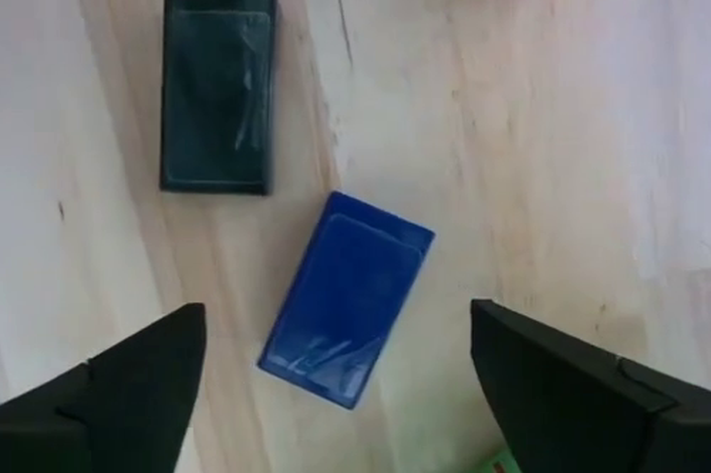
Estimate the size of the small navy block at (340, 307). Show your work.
Physical size ≈ 6.1 cm
Edge pixels: (305, 388), (383, 212)
Size in the image = sqrt((383 - 305)^2 + (388 - 212)^2) = 193 px
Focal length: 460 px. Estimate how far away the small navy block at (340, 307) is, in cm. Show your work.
Distance = focal length * physical size / size in the image = 460 * 6.1 / 193 = 14.5 cm
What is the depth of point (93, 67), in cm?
16.2
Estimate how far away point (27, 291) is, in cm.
17.8
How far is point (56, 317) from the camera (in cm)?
17.9
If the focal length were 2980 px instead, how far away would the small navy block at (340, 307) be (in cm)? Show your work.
Distance = focal length * physical size / size in the image = 2980 * 6.1 / 193 = 94.2 cm
